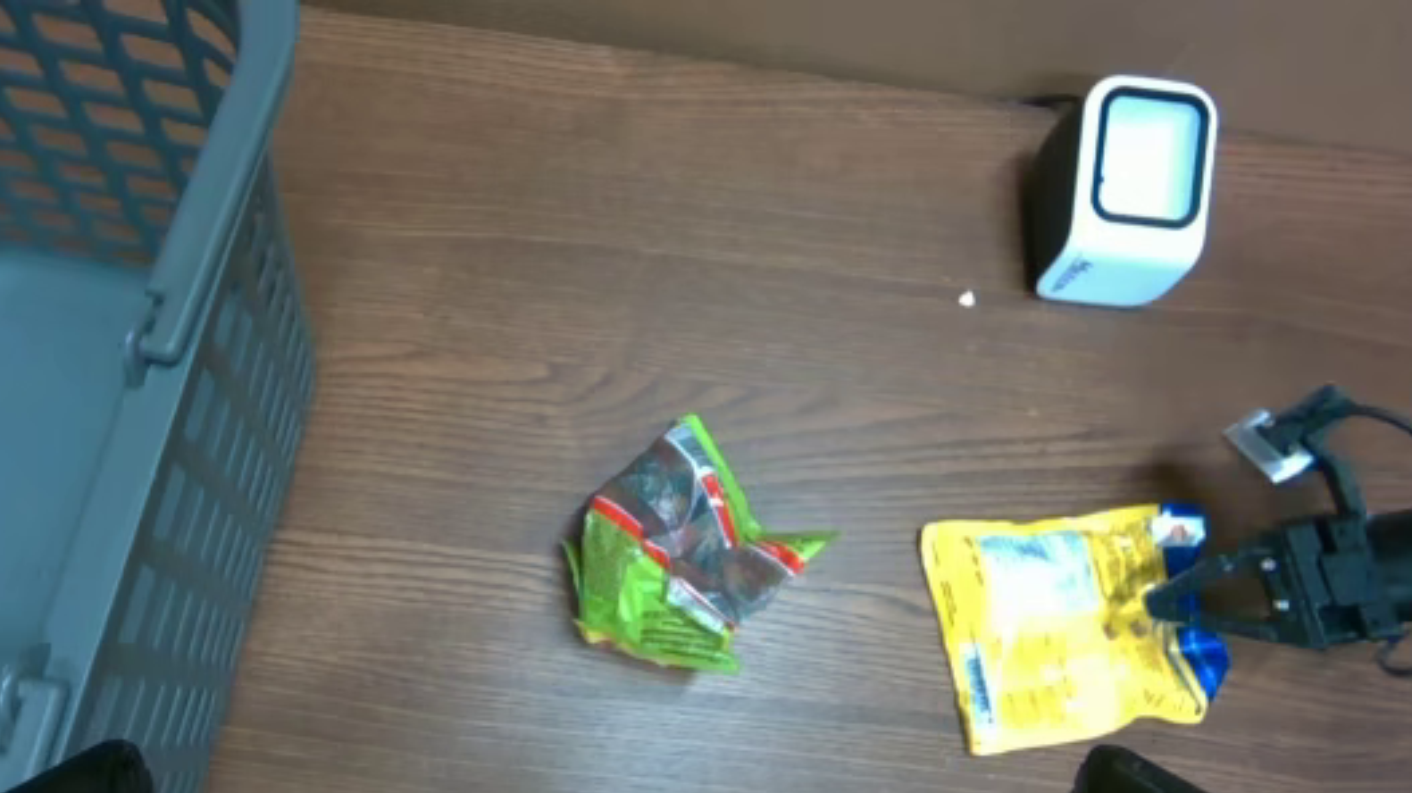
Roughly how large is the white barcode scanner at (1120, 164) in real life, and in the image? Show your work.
Actual span ≈ 14.1 cm
Edge pixels: (1107, 303), (1130, 76)
Apparent span = √((1130 - 1107)² + (303 - 76)²) = 228 px
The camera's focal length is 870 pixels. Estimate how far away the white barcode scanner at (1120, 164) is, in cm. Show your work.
Depth = focal length × actual span / apparent span = 870 × 14.1 / 228 = 53.8 cm
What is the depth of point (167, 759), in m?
0.37
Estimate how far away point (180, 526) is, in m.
0.32
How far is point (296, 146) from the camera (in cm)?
58.4
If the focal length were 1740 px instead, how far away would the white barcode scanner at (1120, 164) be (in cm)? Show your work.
Depth = focal length × actual span / apparent span = 1740 × 14.1 / 228 = 107.6 cm
